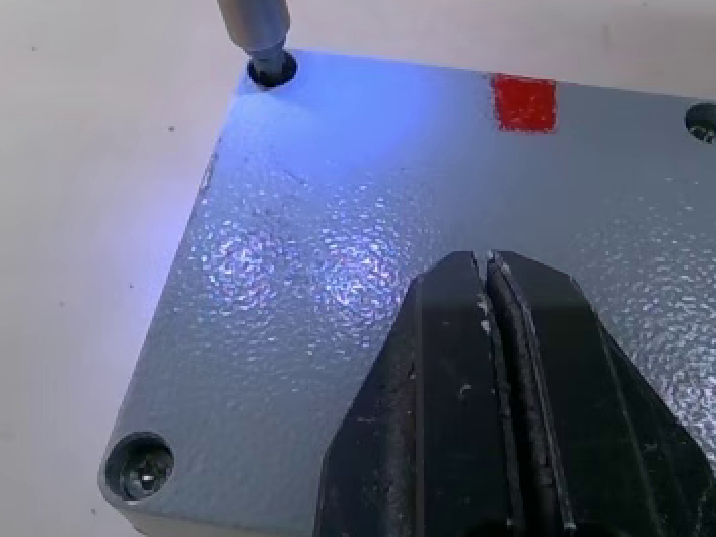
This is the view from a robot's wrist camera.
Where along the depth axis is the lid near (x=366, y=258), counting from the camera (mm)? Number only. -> 109
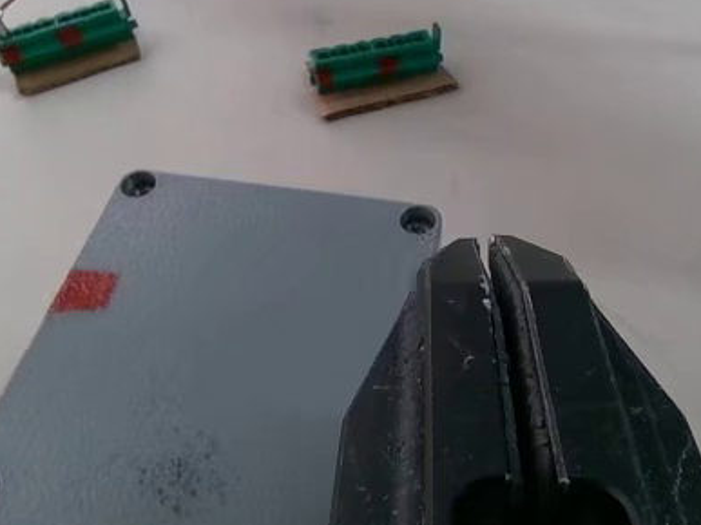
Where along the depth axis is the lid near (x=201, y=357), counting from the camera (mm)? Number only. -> 136
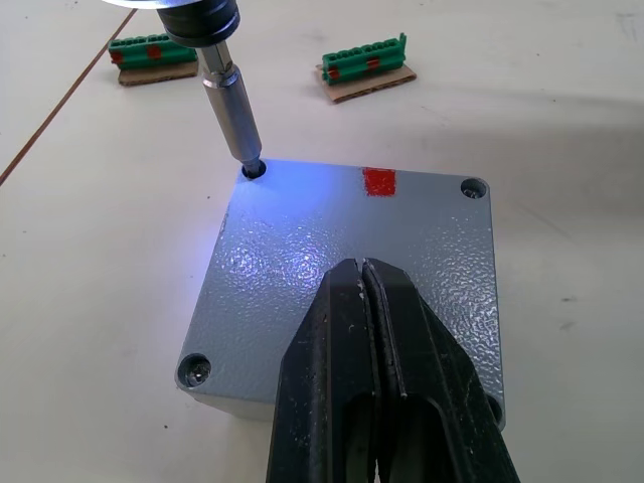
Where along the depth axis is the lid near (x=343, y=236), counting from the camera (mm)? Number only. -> 112
